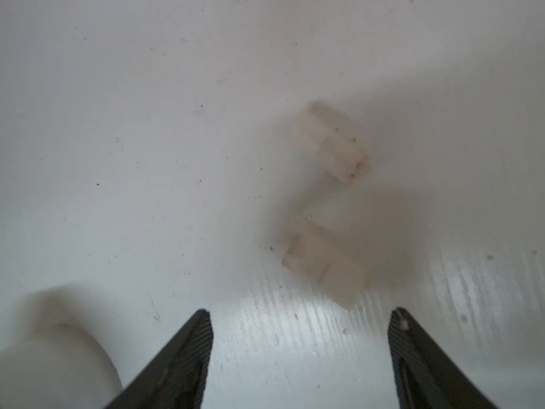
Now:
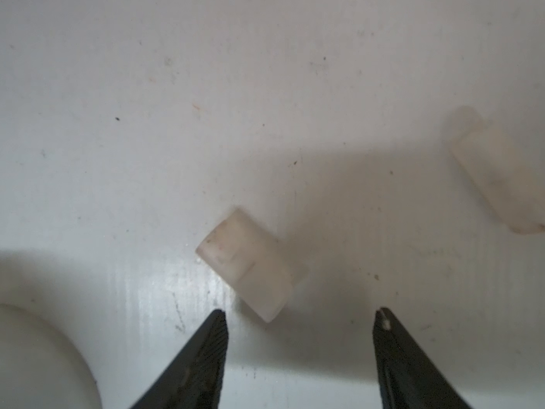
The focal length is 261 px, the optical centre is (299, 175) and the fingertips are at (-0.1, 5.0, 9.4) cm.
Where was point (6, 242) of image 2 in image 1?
[54, 281]
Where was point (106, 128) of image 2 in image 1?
[92, 192]
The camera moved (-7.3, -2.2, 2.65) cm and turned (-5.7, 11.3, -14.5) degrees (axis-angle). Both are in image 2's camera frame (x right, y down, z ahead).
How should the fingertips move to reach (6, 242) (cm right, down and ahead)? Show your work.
Match in image 1: (54, 281)
Lens distortion: small
With the camera's turn undone = (54, 281) rotated by (5.7, -11.3, 14.5) degrees = (-79, 189)
Shift in x = -79 − 6 = -85 px
Pixels from centre = -79 − 299 = -378 px
Depth = (focal length × move right − pixels from centre × move ahead) ÷ shift = (261 × (-7.3) − (-378) × 2.65) ÷ (-85) = (-1905.3 − (-1001.7)) ÷ (-85) = -903.6 ÷ (-85) = 10.6 cm
Right of the camera ≈ -12.0 cm
Down from the camera ≈ 2.6 cm
Offset = (right, down, depth) − fingertips = (-12.0, 2.6, 10.6) − (-0.1, 5.0, 9.4) = (-11.9, -2.4, 1.2) cm
Between the fingers? no
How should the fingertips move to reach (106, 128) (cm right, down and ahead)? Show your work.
Match in image 1: (92, 192)
Lens distortion: small
With the camera's turn undone = (92, 192) rotated by (5.7, -11.3, 14.5) degrees = (-5, 96)
Shift in x = -5 − 106 = -111 px
Pixels from centre = -5 − 299 = -304 px
Depth = (focal length × move right − pixels from centre × move ahead) ÷ shift = (261 × (-7.3) − (-304) × 2.65) ÷ (-111) = (-1905.3 − (-805.6)) ÷ (-111) = -1099.7 ÷ (-111) = 9.9 cm
Right of the camera = (x − centre x) × depth ÷ focal length = (106 − 299) × 9.9 ÷ 261 = -7.3 cm
Down from the camera = (y − centre y) × depth ÷ focal length = (128 − 175) × 9.9 ÷ 261 = -1.8 cm
Offset = (right, down, depth) − fingertips = (-7.3, -1.8, 9.9) − (-0.1, 5.0, 9.4) = (-7.2, -6.8, 0.5) cm
Between the fingers? no
